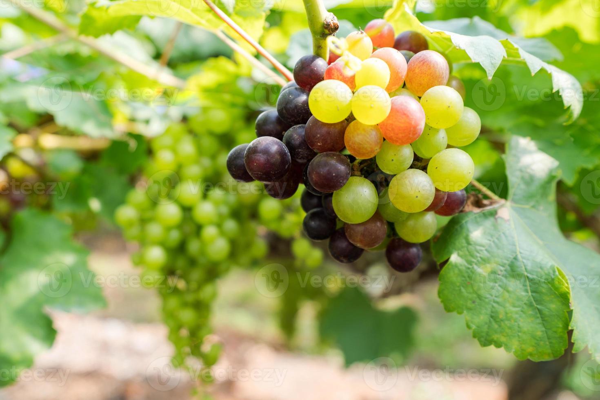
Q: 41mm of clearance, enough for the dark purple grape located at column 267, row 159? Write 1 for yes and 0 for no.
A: 1
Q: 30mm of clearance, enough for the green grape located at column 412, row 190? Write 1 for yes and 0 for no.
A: 1
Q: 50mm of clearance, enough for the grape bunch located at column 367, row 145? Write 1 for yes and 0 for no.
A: 0
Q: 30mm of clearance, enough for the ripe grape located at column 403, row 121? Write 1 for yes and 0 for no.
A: 1
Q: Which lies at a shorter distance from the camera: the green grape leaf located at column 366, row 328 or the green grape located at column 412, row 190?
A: the green grape
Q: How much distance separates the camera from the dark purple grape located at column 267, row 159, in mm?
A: 198mm
